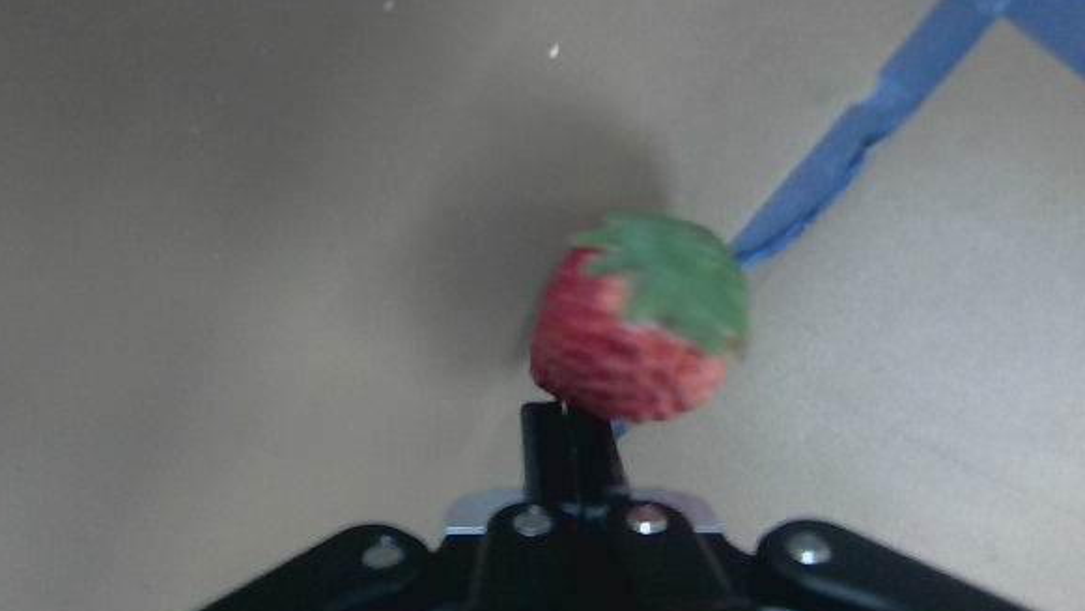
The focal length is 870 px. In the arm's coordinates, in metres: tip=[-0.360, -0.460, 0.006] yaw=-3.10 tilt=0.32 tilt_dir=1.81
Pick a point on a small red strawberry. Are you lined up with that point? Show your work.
Small red strawberry: at (637, 327)
Spot straight below the gripper: (565, 460)
Gap right in the image ≈ 0.009 m
Gap up in the image ≈ 0.035 m
Image right, in the arm's axes = (cos(yaw), sin(yaw)) = (cos(-3.10), sin(-3.10)) = (-0.999, -0.042)
Image up, in the arm's axes = (-sin(yaw), cos(yaw)) = (0.042, -0.999)
Move = gap right × image right + gap up × image up = 0.009 × (-0.999, -0.042) + 0.035 × (0.042, -0.999) = (-0.008, -0.035) m
Target = tip + move = (-0.360, -0.460) + (-0.008, -0.035) = (-0.368, -0.495) m
Distance to move = √((-0.008)² + (-0.035)²) = 0.036 m
Lined up (within 0.02 m)? 0.036 ≥ 0.02, so no
